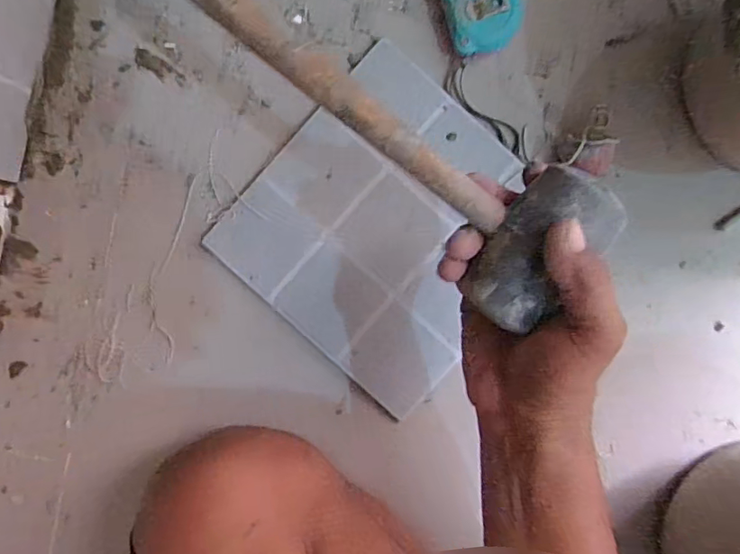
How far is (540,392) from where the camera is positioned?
0.291 metres

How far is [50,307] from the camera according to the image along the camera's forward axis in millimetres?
503

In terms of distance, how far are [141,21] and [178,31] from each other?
37mm

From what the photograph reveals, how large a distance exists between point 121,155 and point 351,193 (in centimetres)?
22.0

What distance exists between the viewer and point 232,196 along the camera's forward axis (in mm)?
492

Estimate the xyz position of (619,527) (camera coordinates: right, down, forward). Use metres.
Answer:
(0.246, 0.247, 0.517)

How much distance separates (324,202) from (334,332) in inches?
4.76

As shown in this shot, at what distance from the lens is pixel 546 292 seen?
0.275 metres

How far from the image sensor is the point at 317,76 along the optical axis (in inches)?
11.82

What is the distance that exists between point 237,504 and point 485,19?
0.438m

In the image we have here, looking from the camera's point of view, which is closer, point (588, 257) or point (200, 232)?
point (588, 257)

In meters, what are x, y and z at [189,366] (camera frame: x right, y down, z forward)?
(-0.172, 0.085, 0.507)

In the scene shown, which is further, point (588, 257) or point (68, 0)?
point (68, 0)

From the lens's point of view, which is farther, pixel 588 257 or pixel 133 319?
pixel 133 319

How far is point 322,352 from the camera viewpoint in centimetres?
49.7

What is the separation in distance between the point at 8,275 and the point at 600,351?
518 mm

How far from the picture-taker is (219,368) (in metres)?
0.507

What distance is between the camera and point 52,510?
510 millimetres

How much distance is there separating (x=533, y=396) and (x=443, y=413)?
19.9 cm

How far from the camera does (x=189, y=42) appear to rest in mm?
494

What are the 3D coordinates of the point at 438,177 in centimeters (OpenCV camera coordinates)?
(3.9, -5.6, 29.9)
